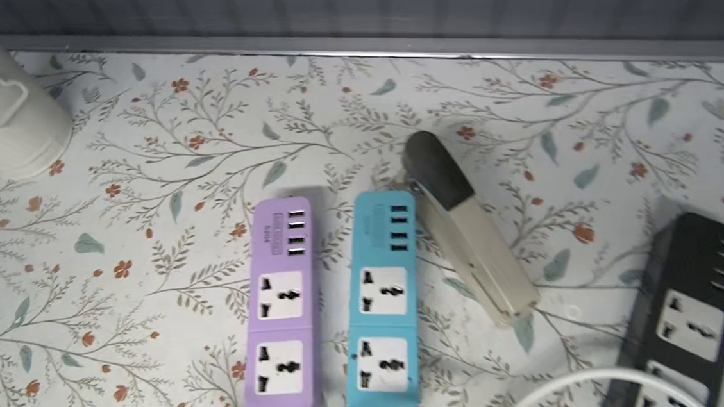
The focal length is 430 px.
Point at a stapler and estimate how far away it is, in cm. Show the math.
Location: (469, 240)
Edge pixels: (408, 138), (519, 316)
Size in the image = √((519 − 408)² + (316 − 138)²) = 210 px
Physical size ≈ 14.4 cm
Distance = focal length × physical size / size in the image = 430 × 14.4 / 210 = 29.5 cm
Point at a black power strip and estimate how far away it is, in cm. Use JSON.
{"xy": [685, 332], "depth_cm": 28.2}
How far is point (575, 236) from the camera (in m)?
0.345
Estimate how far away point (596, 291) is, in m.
0.327
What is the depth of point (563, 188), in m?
0.361
